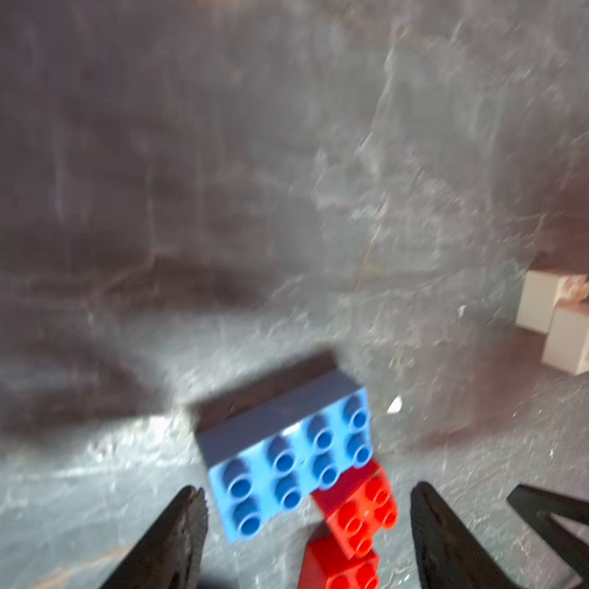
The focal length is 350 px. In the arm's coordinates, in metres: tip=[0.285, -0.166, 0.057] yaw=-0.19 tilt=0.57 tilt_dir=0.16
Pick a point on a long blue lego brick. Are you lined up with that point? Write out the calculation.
Long blue lego brick: pixel (280, 452)
Going straight down, the gripper lands at: (266, 445)
Offset right in the image ≈ 0.003 m
Offset up in the image ≈ -0.001 m
Image right, in the arm's axes = (cos(yaw), sin(yaw)) = (cos(-0.19), sin(-0.19)) = (0.982, -0.189)
Image up, in the arm's axes = (-sin(yaw), cos(yaw)) = (0.189, 0.982)
Move = offset right × image right + offset up × image up = 0.003 × (0.982, -0.189) + (-0.001) × (0.189, 0.982) = (0.003, -0.002) m
Target = tip + move = (0.285, -0.166) + (0.003, -0.002) = (0.288, -0.168) m
Distance to move = √(0.003² + (-0.002)²) = 0.004 m
Lined up (within 0.02 m)? 0.004 < 0.02, so yes
